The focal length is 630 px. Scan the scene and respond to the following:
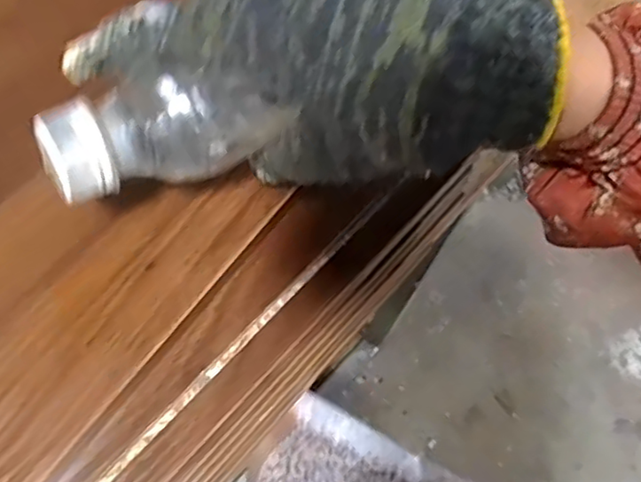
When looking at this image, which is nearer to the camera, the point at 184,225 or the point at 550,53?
the point at 550,53

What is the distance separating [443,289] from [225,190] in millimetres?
1109

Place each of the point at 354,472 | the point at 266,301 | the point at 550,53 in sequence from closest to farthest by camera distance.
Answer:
the point at 550,53, the point at 266,301, the point at 354,472

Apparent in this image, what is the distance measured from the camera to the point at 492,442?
1282mm

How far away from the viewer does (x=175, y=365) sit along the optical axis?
26.2 centimetres

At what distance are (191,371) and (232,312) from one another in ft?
0.10

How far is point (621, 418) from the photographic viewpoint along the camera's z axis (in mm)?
1261

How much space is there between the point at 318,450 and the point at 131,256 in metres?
0.46

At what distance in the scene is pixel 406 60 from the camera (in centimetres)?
18.8

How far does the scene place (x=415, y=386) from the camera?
4.255 feet

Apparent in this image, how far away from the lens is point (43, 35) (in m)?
0.31

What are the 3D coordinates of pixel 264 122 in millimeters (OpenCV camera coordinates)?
(-21, -44, 228)

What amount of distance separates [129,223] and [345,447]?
45.3 centimetres

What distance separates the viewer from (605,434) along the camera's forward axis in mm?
1262

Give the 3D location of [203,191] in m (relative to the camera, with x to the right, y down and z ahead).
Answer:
(-0.052, -0.022, 0.277)

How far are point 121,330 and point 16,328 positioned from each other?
4.0 cm

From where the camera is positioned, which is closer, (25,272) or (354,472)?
(25,272)

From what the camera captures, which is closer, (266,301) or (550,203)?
(550,203)

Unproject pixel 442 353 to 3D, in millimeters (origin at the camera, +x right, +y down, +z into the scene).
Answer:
(251, 229, 1321)

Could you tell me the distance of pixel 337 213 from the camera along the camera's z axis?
0.941ft

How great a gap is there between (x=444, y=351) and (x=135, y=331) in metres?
1.13

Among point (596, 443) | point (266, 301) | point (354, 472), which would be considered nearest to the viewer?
point (266, 301)

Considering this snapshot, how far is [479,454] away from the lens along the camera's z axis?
4.175 feet
